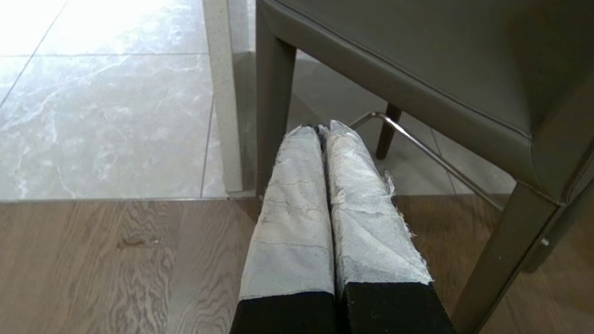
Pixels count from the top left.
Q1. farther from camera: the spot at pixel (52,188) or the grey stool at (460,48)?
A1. The spot at pixel (52,188).

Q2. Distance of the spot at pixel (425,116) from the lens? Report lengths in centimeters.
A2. 45cm.

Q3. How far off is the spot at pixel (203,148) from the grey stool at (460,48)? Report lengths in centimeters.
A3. 79cm.

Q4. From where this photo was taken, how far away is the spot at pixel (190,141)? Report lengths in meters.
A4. 1.16m.

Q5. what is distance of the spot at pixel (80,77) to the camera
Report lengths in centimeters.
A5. 133cm.

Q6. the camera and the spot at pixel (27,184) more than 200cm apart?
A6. No.

